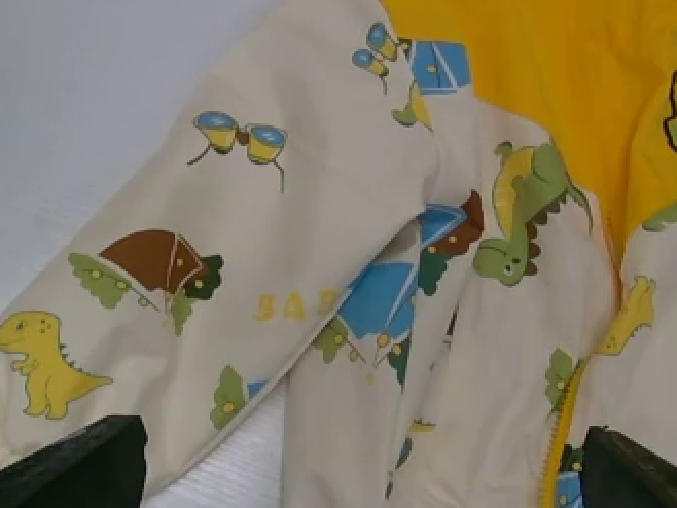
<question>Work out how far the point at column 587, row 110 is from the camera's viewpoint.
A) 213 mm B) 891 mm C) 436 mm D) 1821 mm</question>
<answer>C)</answer>
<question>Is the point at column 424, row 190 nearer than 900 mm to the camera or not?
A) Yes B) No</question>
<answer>A)</answer>
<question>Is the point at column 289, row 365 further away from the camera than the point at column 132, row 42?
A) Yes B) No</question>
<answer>B)</answer>
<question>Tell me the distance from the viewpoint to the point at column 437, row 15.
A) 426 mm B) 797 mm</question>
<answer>A)</answer>
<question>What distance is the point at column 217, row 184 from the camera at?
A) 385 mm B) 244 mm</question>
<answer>A)</answer>
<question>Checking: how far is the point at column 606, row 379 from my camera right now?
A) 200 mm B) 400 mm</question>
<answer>B)</answer>
